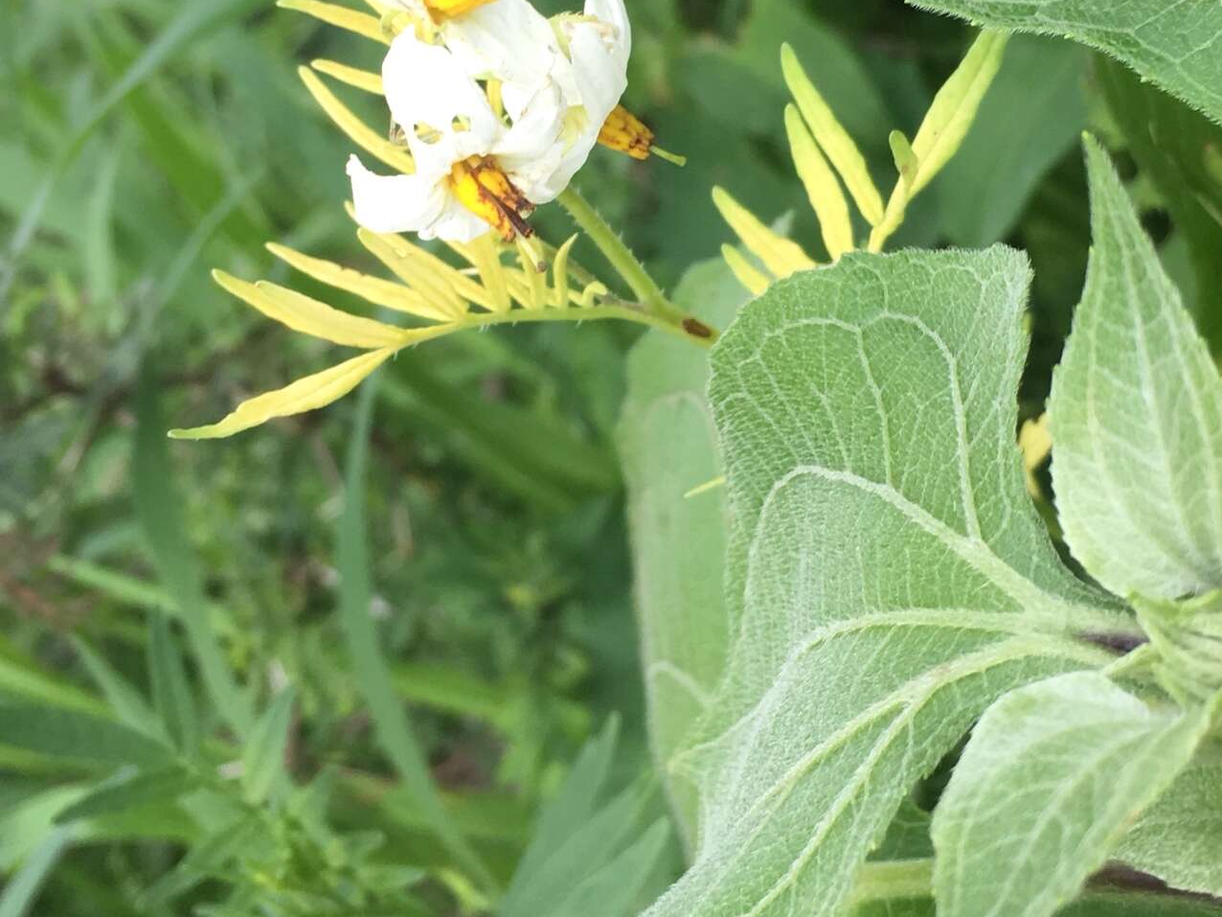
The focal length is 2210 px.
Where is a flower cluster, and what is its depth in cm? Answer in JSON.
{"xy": [459, 124], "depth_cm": 28.4}
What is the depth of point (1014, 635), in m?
0.29
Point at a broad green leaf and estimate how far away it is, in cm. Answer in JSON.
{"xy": [849, 607], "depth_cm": 29.3}
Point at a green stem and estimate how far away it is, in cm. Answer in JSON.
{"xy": [634, 272], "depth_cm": 31.1}
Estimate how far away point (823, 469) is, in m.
0.30
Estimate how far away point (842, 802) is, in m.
0.28
